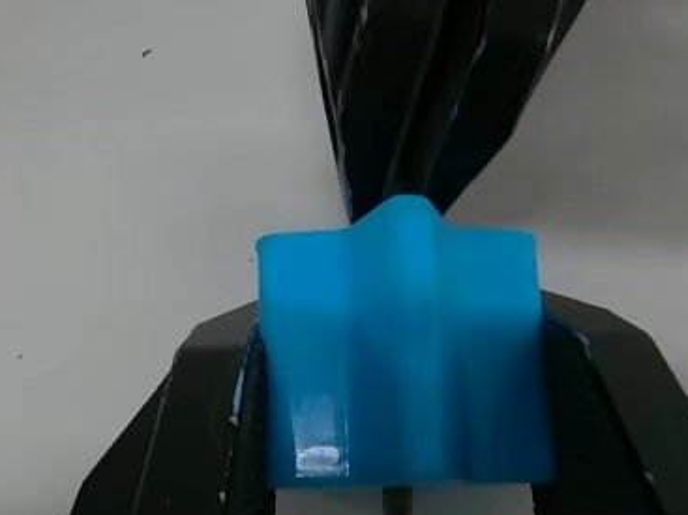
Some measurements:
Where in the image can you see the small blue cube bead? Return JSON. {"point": [400, 362]}
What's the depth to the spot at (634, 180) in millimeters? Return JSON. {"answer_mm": 104}
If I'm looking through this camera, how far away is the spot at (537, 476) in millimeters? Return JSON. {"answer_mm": 76}
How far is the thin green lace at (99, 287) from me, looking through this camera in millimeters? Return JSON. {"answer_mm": null}
